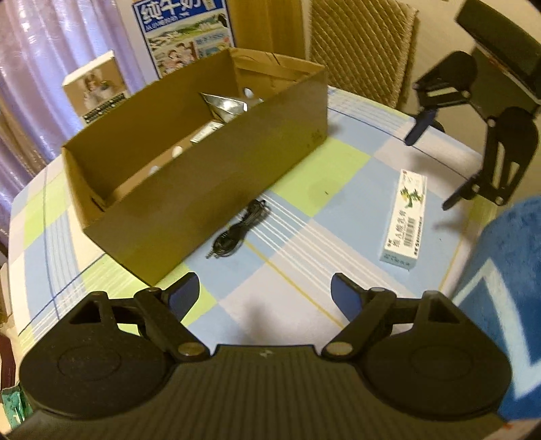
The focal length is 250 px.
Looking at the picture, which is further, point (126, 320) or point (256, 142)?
point (256, 142)

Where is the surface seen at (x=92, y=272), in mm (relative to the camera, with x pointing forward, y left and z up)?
(265, 231, -65)

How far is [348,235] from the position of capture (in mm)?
262

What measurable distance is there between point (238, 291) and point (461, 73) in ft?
1.075

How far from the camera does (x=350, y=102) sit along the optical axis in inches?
16.42

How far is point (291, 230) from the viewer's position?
27.3 cm

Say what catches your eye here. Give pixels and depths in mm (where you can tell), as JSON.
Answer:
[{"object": "coiled black cable", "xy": [237, 230]}, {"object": "blue printed carton", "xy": [183, 34], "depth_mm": 436}, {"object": "small white box", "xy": [405, 220], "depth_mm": 234}, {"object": "open cardboard box", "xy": [237, 169], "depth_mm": 246}]

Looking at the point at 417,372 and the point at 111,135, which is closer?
the point at 417,372

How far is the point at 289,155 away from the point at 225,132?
0.114 m

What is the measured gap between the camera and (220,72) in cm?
36.2

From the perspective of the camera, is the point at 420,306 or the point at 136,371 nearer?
the point at 136,371

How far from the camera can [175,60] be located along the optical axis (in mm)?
478

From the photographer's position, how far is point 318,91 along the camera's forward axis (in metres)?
0.272

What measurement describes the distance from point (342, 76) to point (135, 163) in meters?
0.757

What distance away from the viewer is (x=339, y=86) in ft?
2.612

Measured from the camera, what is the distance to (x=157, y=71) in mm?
477

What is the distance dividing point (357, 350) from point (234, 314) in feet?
0.600

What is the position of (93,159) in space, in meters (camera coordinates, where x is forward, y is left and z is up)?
(0.276, 0.241, 0.087)
